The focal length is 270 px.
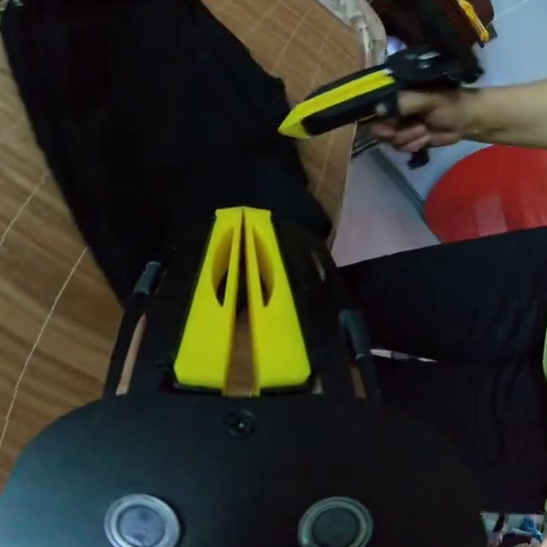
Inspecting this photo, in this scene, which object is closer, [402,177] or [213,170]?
[213,170]

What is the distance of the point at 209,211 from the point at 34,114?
0.662ft

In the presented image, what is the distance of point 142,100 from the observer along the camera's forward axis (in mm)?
209

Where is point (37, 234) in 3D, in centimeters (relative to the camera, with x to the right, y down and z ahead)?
(-19.8, -2.3, 16.7)

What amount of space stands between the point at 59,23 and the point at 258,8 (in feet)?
1.286

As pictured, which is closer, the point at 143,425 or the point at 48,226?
the point at 143,425

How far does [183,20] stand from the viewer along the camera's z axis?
231 millimetres

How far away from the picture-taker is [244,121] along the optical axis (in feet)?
0.907

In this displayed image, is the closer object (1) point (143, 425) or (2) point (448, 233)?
(1) point (143, 425)

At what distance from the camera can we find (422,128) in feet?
0.647

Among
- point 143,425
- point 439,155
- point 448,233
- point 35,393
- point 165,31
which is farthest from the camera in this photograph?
point 448,233

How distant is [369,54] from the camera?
588 millimetres

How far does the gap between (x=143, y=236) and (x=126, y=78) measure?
173 millimetres

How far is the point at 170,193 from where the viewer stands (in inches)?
9.00

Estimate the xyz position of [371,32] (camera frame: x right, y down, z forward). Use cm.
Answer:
(35.0, -73.5, 59.1)

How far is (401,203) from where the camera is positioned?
1.830m

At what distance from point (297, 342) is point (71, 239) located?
0.213 meters

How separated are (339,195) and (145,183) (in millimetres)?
279

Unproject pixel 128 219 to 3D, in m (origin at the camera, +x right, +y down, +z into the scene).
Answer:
(-0.124, -0.042, 0.202)

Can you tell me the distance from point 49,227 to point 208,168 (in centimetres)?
16.5

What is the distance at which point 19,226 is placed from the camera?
0.512ft

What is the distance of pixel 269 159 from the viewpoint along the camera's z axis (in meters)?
0.293

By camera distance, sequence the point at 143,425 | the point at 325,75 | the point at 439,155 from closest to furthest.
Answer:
1. the point at 143,425
2. the point at 325,75
3. the point at 439,155
